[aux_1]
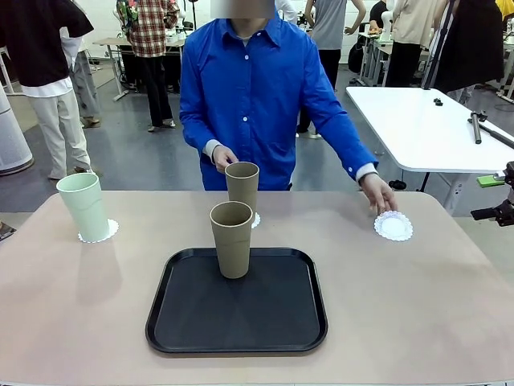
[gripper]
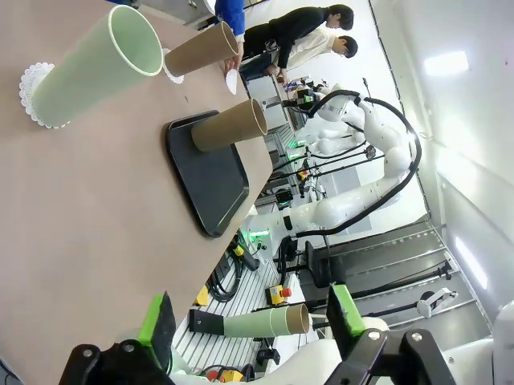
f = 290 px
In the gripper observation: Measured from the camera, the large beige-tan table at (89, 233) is 32.2 cm away.
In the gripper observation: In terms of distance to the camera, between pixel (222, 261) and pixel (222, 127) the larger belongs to pixel (222, 261).
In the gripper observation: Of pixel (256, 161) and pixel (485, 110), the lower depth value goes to pixel (256, 161).
